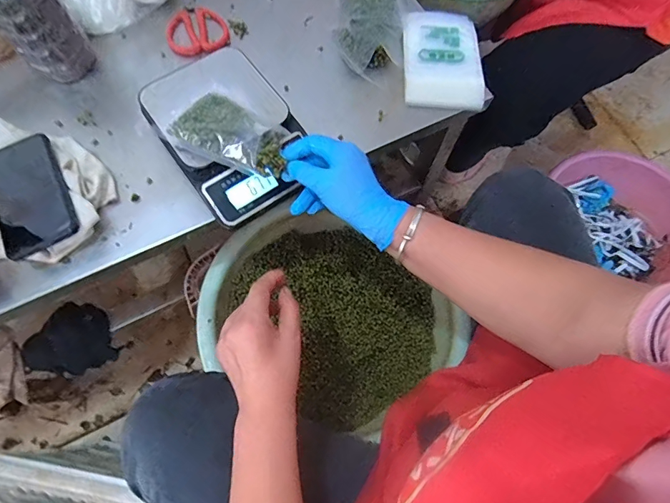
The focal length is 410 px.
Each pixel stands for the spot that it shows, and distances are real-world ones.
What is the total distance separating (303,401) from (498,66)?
0.884 meters

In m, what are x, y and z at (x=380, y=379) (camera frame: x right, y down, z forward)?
(0.068, 0.194, 0.619)

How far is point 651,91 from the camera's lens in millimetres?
1191

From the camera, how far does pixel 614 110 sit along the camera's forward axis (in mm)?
1160

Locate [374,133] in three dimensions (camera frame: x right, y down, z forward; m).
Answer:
(0.054, -0.163, 0.567)

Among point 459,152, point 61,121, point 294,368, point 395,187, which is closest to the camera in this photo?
point 294,368

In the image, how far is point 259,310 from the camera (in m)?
0.373

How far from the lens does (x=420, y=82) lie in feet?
1.896

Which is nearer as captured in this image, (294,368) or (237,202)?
(294,368)

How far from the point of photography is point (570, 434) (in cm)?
21.8

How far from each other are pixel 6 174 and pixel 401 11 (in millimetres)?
567

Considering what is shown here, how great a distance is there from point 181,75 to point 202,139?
5.05 inches

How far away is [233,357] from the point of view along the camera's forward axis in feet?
1.235

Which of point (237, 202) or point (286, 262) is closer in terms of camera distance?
point (237, 202)

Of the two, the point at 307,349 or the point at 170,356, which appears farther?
the point at 170,356

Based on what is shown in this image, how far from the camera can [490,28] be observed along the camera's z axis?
81.4cm

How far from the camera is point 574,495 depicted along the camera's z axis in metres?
0.194

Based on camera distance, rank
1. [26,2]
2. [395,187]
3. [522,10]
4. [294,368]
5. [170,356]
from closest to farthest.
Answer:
[294,368] < [26,2] < [522,10] < [170,356] < [395,187]

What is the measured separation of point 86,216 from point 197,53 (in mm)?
293

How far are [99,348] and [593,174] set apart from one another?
113.5cm

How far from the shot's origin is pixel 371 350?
0.626 metres

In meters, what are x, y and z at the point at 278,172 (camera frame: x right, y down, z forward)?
(-0.063, -0.088, 0.458)

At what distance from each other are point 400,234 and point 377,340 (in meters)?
0.285
